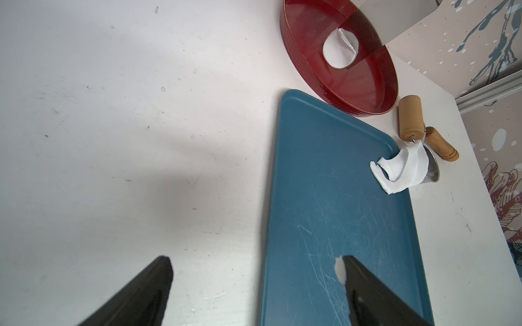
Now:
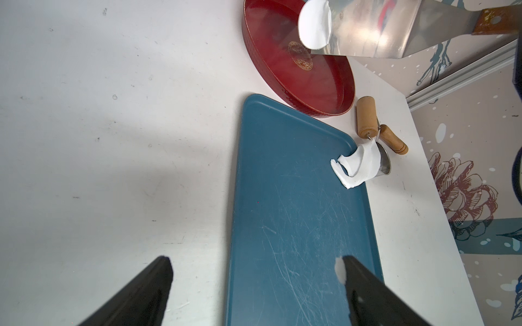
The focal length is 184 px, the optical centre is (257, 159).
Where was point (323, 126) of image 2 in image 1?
[363, 125]
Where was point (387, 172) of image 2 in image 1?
[434, 179]
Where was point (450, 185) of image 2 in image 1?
[510, 200]
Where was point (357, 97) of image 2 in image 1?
[400, 96]
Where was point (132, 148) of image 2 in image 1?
[177, 138]
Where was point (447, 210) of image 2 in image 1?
[505, 229]
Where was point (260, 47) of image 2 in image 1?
[297, 43]
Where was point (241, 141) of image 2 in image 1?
[278, 137]
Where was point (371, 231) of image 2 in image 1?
[414, 243]
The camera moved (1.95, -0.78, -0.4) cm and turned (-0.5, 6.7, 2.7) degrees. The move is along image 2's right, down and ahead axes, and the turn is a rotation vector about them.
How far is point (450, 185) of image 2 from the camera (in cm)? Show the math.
Match in image 1: (510, 200)
Lens distortion: small
Corrected for the turn = (510, 200) rotated by (0.5, -6.7, -2.7) degrees = (457, 183)
Shift in x = 457 - 450 = 7 px, too small to triangulate
Depth ≈ 60.4 cm
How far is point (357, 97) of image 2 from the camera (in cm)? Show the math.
Match in image 1: (400, 96)
Lens distortion: small
Corrected for the turn = (400, 96) rotated by (0.5, -6.7, -2.7) degrees = (366, 93)
Shift in x = 366 - 357 = 9 px, too small to triangulate
Depth ≈ 49.6 cm
